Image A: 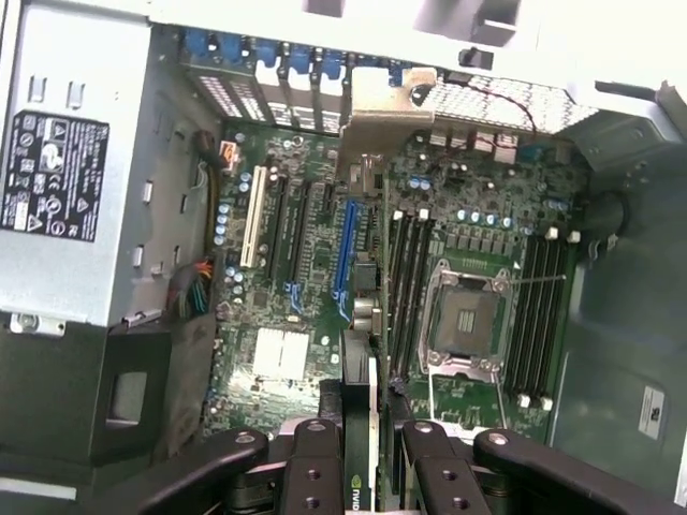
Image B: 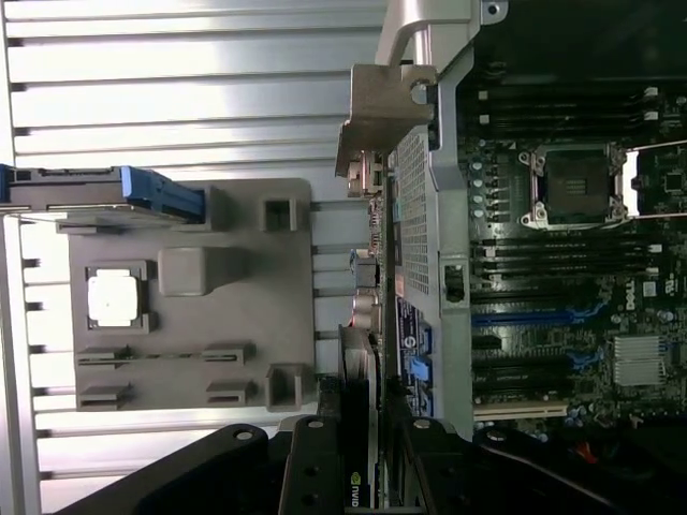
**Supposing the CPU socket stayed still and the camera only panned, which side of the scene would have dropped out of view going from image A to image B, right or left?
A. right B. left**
A. right

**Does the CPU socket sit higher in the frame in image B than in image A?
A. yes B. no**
A. yes

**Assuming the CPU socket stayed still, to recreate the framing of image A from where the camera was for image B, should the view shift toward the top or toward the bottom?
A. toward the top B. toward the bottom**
A. toward the top

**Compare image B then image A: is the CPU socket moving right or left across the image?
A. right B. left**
B. left

